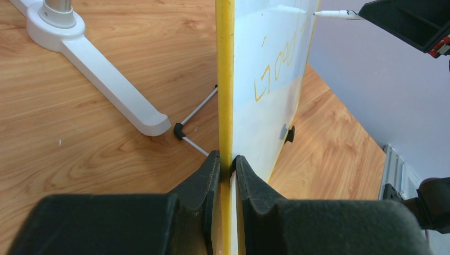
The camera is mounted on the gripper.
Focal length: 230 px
Turned upside down by a half turn, would the image show the white marker at pixel (x=346, y=14) in its left half?
(a) yes (b) no
a
A puck slides from the white marker at pixel (x=346, y=14) horizontally toward the left border of the image. Will it go over the image's central vertical line?
(a) no (b) yes
b
